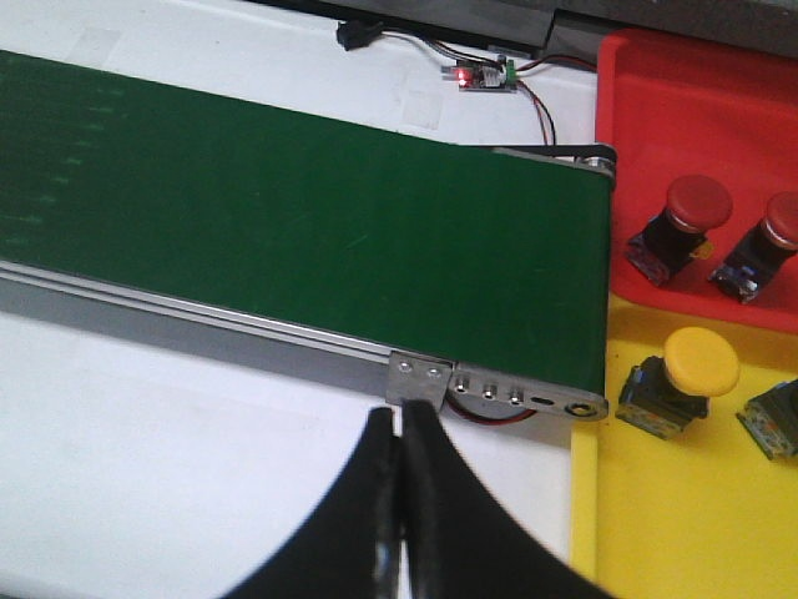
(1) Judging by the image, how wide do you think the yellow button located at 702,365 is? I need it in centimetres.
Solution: 3.6 centimetres
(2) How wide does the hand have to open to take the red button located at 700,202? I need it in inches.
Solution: 1.4 inches
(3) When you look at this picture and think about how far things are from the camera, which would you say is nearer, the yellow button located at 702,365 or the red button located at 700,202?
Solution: the yellow button
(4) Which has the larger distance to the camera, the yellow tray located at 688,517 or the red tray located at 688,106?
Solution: the red tray
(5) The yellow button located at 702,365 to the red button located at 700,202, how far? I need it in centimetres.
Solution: 10.4 centimetres
